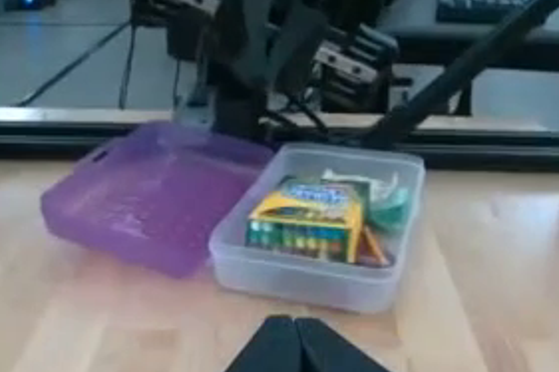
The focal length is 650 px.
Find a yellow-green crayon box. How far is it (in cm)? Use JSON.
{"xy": [313, 225], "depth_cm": 43.9}
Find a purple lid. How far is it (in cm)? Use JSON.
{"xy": [144, 199], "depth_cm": 54.6}
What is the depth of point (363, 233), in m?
0.48
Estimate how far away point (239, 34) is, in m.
0.42
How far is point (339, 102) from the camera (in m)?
0.48
